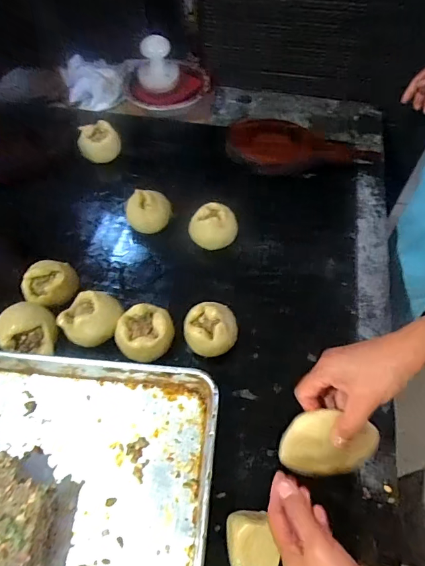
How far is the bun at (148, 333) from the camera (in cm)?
56.4
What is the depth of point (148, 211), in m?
0.643
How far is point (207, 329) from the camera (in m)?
0.536
